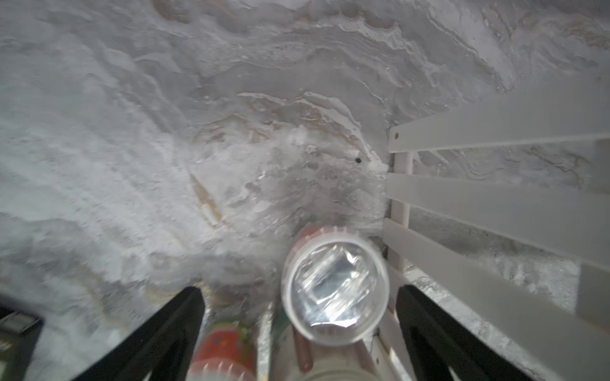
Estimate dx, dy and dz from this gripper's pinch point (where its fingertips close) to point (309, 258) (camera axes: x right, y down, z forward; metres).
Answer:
(0.006, -0.003, 0.040)

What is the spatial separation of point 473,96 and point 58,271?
394mm

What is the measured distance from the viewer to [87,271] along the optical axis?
180 millimetres

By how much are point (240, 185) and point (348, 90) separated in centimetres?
12.4

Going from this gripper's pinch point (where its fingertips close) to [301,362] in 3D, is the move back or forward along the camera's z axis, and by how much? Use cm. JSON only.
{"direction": "forward", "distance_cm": 3.9}

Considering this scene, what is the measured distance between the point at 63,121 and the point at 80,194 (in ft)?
0.185

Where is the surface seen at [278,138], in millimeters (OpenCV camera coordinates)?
(-19, -33, 187)

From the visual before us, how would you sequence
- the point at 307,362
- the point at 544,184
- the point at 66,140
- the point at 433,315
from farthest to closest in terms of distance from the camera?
the point at 544,184 > the point at 66,140 > the point at 307,362 > the point at 433,315

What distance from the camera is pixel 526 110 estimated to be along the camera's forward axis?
0.089 metres

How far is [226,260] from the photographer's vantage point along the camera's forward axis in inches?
7.49

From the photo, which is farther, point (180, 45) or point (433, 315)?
point (180, 45)

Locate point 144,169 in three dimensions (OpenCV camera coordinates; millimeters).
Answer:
(-131, -7, 179)

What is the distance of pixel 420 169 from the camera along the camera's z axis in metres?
0.201

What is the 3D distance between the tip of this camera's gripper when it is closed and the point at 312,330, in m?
0.058

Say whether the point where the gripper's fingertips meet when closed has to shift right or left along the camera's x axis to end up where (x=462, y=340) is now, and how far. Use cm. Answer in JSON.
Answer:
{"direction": "right", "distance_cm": 5.0}

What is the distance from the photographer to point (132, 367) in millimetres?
60

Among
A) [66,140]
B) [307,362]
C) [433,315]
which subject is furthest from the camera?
[66,140]

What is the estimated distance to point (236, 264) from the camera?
19.1 cm

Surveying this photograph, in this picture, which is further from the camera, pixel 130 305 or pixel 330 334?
pixel 130 305

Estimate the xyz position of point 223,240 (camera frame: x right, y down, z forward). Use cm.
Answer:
(-6.8, 5.1, 18.9)

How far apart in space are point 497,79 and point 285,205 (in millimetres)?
229

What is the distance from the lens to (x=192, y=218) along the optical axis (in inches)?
7.28

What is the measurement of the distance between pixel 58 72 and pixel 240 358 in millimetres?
251

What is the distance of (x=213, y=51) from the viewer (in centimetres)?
17.8

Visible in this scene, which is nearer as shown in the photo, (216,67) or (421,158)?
(216,67)

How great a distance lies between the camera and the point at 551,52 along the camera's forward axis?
0.672 feet

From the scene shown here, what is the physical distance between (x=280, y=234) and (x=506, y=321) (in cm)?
14.8
